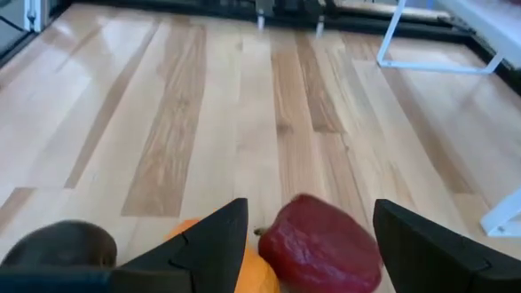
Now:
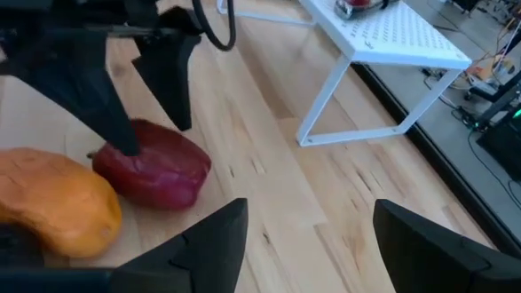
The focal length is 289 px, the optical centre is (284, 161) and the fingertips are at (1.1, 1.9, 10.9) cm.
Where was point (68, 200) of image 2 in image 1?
out of view
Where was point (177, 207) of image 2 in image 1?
out of view
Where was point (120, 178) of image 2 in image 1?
[286, 267]
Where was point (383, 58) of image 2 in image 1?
out of view
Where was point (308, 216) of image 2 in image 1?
out of view
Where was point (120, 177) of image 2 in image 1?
[286, 265]
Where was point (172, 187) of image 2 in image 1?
[341, 289]
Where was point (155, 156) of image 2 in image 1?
[325, 249]
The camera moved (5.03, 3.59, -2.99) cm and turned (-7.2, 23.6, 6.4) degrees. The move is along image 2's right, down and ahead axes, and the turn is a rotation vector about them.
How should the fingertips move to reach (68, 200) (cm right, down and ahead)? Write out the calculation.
Match in image 1: out of view, so can't triangulate
Depth by eye ≈ 17.1 cm
Right of the camera = (x − centre x) × depth / focal length = (68 − 284) × 17.1 / 289 = -12.8 cm
Down from the camera = (y − centre y) × depth / focal length = (200 − 161) × 17.1 / 289 = 2.3 cm
From the fingertips = (right, down, depth) − fingertips = (-12.8, 2.3, 17.1) − (1.1, 1.9, 10.9) = (-13.9, 0.4, 6.2) cm
Would closing now pinch that exact spot? no
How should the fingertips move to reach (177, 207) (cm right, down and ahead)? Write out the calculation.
Match in image 1: out of view, so can't triangulate
Depth by eye ≈ 22.5 cm
Right of the camera = (x − centre x) × depth / focal length = (177 − 284) × 22.5 / 289 = -8.3 cm
Down from the camera = (y − centre y) × depth / focal length = (207 − 161) × 22.5 / 289 = 3.6 cm
From the fingertips = (right, down, depth) − fingertips = (-8.3, 3.6, 22.5) − (1.1, 1.9, 10.9) = (-9.4, 1.7, 11.6) cm
Would closing now pinch that exact spot? no
